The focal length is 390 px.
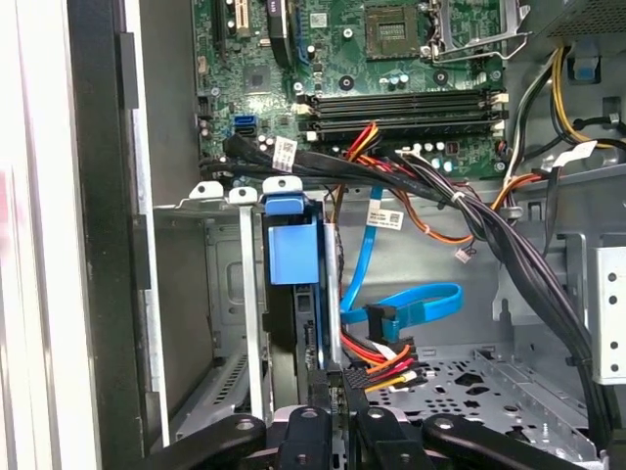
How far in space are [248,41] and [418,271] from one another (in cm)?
23.3

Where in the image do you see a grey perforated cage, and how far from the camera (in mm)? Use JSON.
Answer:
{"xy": [230, 380], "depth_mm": 258}

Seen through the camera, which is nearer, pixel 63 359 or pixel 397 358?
pixel 397 358

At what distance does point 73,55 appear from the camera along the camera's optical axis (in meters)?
0.16

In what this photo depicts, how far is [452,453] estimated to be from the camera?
0.320 feet

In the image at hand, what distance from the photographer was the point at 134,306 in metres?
0.16

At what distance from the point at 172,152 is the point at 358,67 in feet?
0.53

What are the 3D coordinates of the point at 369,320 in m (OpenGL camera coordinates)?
(0.035, -0.048, -0.230)

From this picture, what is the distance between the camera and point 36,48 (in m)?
0.33

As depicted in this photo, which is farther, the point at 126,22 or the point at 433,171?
the point at 433,171

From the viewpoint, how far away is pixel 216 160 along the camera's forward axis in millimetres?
280

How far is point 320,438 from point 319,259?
3.69 inches

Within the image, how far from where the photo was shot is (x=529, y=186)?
0.27m

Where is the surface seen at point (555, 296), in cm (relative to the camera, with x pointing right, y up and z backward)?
(13.3, -3.1, -20.9)

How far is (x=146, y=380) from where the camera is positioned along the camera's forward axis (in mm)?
165

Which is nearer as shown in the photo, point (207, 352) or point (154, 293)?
point (154, 293)

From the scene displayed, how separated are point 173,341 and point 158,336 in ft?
0.22

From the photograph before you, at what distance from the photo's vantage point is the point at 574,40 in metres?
0.28
